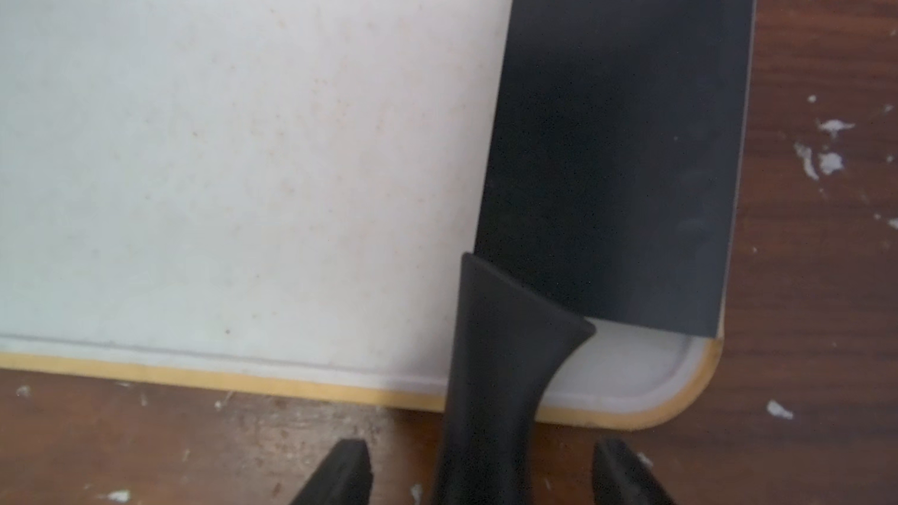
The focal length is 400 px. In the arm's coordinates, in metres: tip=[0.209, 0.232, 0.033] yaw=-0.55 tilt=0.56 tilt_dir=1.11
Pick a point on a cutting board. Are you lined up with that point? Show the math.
Cutting board: at (192, 61)
Where the gripper would land: (464, 448)
Gap right in the image ≈ -0.084 m
Gap up in the image ≈ 0.097 m
Image right, in the arm's axes = (cos(yaw), sin(yaw)) = (cos(-0.55), sin(-0.55)) = (0.853, -0.523)
Image up, in the arm's axes = (-sin(yaw), cos(yaw)) = (0.523, 0.853)
Move = gap right × image right + gap up × image up = -0.084 × (0.853, -0.523) + 0.097 × (0.523, 0.853) = (-0.021, 0.127) m
Target = tip + move = (0.209, 0.232) + (-0.021, 0.127) = (0.188, 0.359) m
Length of the move = √((-0.021)² + 0.127²) = 0.129 m
Lined up (within 0.02 m)? 0.129 ≥ 0.02, so no
